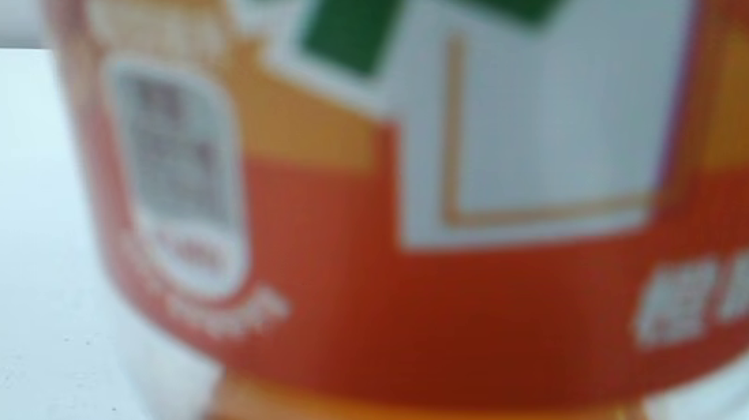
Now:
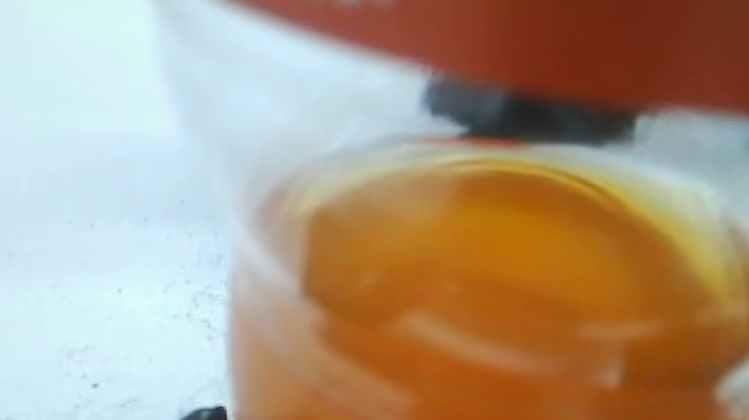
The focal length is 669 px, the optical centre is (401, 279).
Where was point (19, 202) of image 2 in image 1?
[22, 325]
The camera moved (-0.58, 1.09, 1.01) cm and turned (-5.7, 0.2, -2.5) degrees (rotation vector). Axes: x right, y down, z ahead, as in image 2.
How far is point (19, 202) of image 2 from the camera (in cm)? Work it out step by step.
In image 1: (22, 325)
Lens distortion: small
With the camera's turn undone = (22, 325) rotated by (5.7, -0.2, 2.5) degrees = (19, 242)
Shift in y = 242 - 202 = 40 px
Pixels from centre = 242 - 279 = -37 px
Depth = (focal length * move down - pixels from centre * move ahead) / shift = (669 * 1.09 - (-37) * 1.01) / 40 = (729.21 - (-37.37)) / 40 = 766.58 / 40 = 19.2 cm
